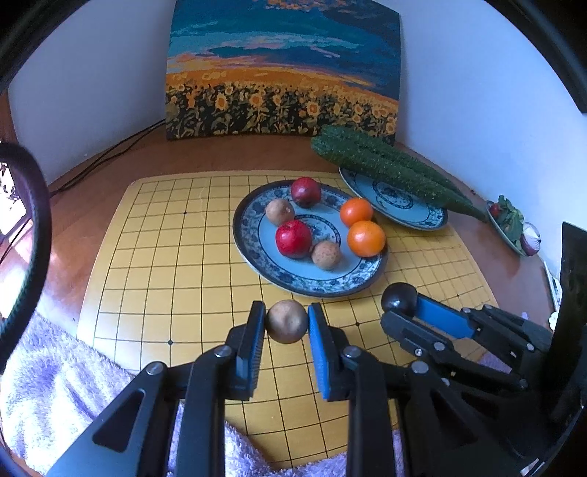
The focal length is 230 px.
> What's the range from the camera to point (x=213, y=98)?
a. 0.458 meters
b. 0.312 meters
b. 0.312 meters
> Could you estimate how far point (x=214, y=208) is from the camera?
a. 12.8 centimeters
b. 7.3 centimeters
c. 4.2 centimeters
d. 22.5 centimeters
d. 22.5 centimeters
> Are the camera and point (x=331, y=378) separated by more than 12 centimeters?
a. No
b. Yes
a. No
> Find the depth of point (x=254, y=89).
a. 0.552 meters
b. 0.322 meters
b. 0.322 meters
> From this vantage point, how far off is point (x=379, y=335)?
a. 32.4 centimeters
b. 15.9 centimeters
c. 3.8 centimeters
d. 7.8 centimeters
b. 15.9 centimeters
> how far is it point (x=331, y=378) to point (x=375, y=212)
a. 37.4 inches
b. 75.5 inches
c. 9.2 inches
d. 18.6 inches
c. 9.2 inches
